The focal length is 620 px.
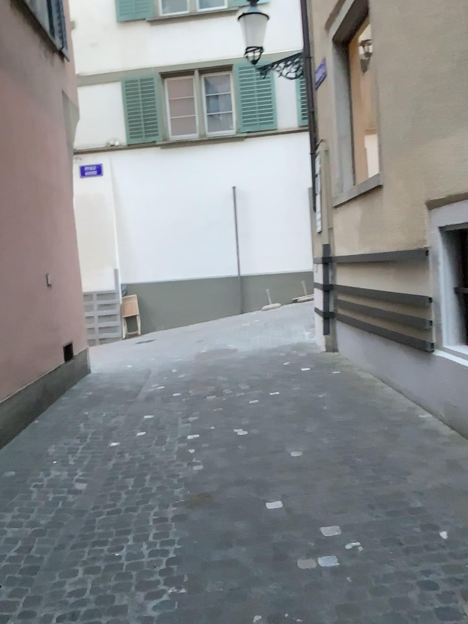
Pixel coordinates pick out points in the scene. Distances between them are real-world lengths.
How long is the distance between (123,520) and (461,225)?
10.0 ft

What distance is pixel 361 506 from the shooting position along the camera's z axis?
3335 mm

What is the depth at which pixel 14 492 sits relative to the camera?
3971 mm

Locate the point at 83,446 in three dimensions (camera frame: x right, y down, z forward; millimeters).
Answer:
(-1194, 1067, 4894)

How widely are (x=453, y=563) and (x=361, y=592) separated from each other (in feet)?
1.49

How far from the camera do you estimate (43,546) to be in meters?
3.23

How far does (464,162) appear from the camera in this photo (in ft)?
13.2

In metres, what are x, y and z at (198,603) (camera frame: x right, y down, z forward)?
(-0.15, 1.21, 2.57)

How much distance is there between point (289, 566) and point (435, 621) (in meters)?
0.70

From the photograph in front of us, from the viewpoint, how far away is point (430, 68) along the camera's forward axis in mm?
4433

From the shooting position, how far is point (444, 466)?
3.76 meters

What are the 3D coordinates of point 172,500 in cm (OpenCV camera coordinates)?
(-37, 114, 373)

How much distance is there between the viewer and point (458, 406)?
4.33 metres

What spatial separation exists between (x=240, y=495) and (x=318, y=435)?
1.17 m

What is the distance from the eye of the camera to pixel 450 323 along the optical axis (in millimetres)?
4797

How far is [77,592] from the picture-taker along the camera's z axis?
276 cm
